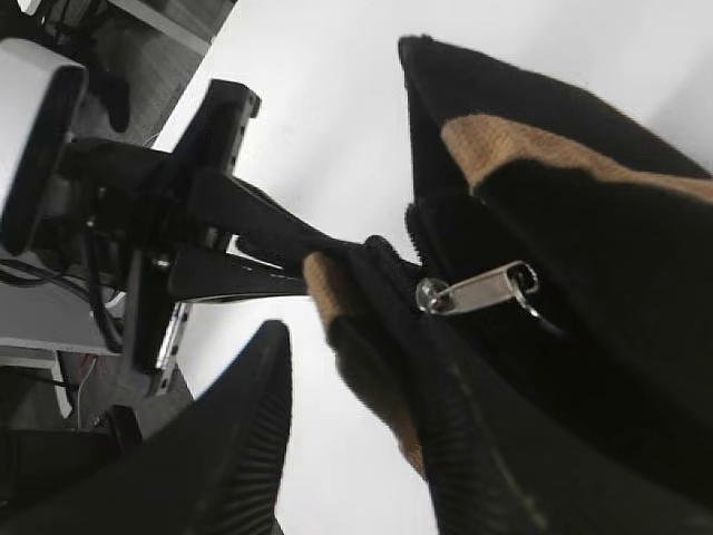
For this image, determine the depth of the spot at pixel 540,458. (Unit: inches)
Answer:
about 2.8 inches
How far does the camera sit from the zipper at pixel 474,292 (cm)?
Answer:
about 12.9 centimetres
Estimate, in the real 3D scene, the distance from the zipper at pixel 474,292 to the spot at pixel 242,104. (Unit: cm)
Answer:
about 14.7 centimetres
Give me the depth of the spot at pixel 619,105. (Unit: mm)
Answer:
about 305 millimetres
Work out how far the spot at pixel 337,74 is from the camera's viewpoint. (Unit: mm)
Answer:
about 488 millimetres
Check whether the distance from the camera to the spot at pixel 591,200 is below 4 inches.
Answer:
no
